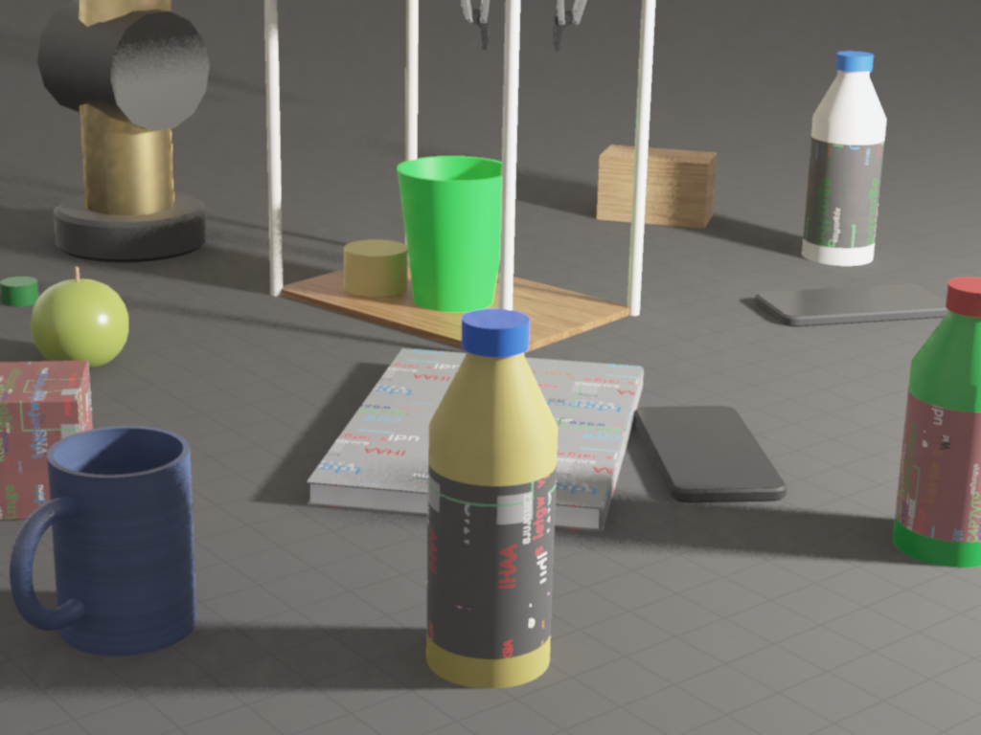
Query: Which is closer: the cap at pixel x=19, y=291, the bottle at pixel x=490, y=512? Reply in plain English.
Result: Of the cap at pixel x=19, y=291 and the bottle at pixel x=490, y=512, the one in front from the camera's view is the bottle.
Query: What's the length of the vector from the phone at pixel x=708, y=455 to the cup at pixel x=452, y=230 in m? Reply in plain English.
Result: The actual distance between the phone at pixel x=708, y=455 and the cup at pixel x=452, y=230 is close to 0.33 meters.
Query: Where along the depth axis is the phone at pixel x=708, y=455, counting from the camera in m? Reply in plain English.
Result: The z-distance from the camera to the phone at pixel x=708, y=455 is 1.04 meters.
Query: Find the depth of pixel x=15, y=374. Use m. Reply in plain English.
Result: Pixel x=15, y=374 sits 0.97 meters from the camera.
Query: Pixel x=29, y=303: less than 2 meters from camera? Write 1 for yes and 0 for no.
Result: 1
Query: How far is the cup at pixel x=452, y=230 from me, looking through this camera in m? Reply in plain English.
Result: The photo places the cup at pixel x=452, y=230 at a depth of 1.29 meters.
Query: Work out how far pixel x=805, y=37 is from the camera's viewpoint. Use m. Reply in plain English.
Result: The camera sees pixel x=805, y=37 at a depth of 2.81 meters.
